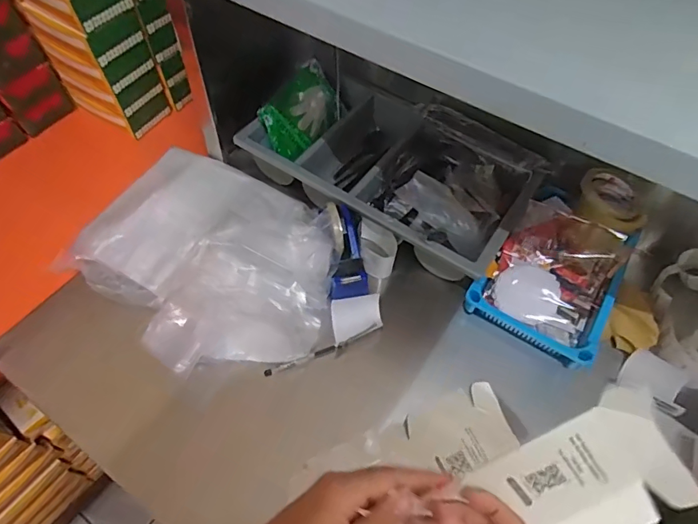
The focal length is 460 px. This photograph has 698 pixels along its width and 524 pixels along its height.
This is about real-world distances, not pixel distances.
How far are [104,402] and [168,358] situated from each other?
27.7 cm

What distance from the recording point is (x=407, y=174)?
2.552 feet

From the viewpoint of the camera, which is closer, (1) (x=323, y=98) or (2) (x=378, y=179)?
(2) (x=378, y=179)

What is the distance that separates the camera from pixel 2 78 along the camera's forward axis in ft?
2.879

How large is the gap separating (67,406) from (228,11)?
717mm

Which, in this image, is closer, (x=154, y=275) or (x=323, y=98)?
(x=154, y=275)

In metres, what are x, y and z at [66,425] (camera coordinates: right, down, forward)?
(-0.492, 0.284, 0.782)

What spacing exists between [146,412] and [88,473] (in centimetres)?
45.2

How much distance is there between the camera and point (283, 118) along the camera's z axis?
0.856 m

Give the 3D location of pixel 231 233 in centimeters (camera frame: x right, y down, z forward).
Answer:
(-18.3, -4.5, 70.4)

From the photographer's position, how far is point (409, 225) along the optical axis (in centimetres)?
74.1

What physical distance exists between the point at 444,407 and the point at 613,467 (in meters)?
0.295

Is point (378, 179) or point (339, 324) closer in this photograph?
point (339, 324)

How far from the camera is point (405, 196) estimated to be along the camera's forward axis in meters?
0.756

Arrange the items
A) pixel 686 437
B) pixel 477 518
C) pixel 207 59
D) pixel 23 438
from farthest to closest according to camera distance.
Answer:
pixel 23 438 > pixel 207 59 > pixel 686 437 > pixel 477 518

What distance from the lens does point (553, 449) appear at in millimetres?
360

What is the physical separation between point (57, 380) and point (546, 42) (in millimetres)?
1181

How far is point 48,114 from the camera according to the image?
980 mm

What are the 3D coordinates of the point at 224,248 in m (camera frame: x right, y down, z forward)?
(-0.186, -0.020, 0.681)

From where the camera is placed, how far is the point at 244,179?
853 mm

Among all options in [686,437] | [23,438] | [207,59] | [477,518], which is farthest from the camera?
[23,438]

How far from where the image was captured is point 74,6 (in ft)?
2.371

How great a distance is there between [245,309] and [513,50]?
2.740 feet
